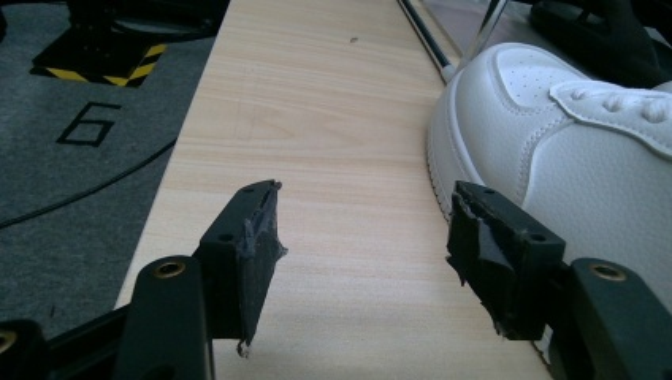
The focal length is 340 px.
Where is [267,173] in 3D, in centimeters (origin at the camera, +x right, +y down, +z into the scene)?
(-3.4, -0.8, 17.5)

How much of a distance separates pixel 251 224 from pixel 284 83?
0.178m

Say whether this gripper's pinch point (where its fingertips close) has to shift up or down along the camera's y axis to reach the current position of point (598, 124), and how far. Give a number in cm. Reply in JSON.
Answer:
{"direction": "up", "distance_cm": 3.1}

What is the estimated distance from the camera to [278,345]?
12.0cm

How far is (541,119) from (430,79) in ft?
0.489

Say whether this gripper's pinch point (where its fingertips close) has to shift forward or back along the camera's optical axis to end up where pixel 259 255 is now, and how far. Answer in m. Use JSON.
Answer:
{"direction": "back", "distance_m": 0.030}

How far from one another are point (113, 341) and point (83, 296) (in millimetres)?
800

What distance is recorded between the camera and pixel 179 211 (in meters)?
0.150

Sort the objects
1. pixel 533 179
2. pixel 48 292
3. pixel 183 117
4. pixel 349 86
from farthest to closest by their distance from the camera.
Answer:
pixel 183 117 > pixel 48 292 > pixel 349 86 > pixel 533 179

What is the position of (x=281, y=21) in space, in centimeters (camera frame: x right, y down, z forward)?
(-4.7, -14.9, 30.3)

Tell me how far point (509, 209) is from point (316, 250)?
0.282 ft

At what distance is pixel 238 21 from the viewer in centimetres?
28.6

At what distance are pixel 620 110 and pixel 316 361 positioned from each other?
14.6 cm

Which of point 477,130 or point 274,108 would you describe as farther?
point 274,108

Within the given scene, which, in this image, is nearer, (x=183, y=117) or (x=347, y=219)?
(x=347, y=219)

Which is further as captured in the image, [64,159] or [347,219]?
[64,159]

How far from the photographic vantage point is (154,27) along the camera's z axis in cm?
135.7

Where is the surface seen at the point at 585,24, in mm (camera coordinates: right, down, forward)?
(279, -183, 376)

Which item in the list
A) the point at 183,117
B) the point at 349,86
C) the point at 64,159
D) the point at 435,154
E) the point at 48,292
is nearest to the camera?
the point at 435,154

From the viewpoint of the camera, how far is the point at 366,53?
29.5cm

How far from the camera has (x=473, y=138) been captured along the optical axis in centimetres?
16.9

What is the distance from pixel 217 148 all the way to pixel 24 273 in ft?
2.592

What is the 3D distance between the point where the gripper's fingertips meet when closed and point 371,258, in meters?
0.047

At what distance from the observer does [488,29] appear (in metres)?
0.239

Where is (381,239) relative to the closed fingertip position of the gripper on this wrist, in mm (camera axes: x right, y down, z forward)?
(11, 17, 48)

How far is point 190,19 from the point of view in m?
1.420

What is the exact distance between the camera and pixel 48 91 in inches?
41.76
